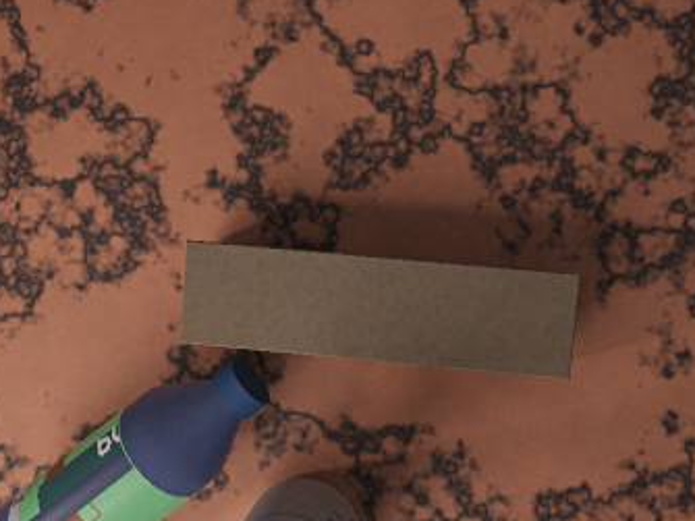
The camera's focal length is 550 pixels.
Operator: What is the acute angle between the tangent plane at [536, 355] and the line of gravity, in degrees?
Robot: 90 degrees
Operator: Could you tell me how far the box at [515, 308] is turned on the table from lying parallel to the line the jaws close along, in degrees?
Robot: 4 degrees
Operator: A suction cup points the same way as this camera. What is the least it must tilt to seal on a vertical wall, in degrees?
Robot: 83 degrees
